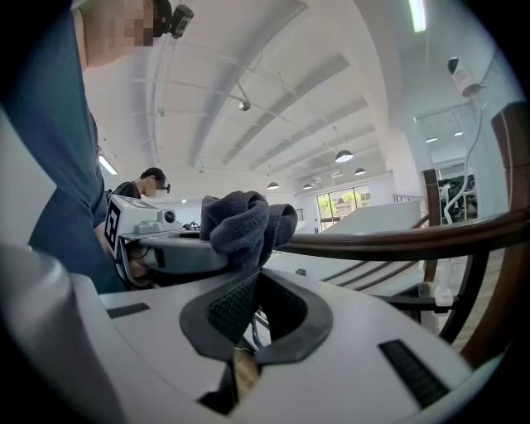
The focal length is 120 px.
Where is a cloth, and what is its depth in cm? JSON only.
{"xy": [243, 228], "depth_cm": 9.8}
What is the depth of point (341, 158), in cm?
295.9
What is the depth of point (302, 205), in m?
6.336
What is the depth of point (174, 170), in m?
4.111
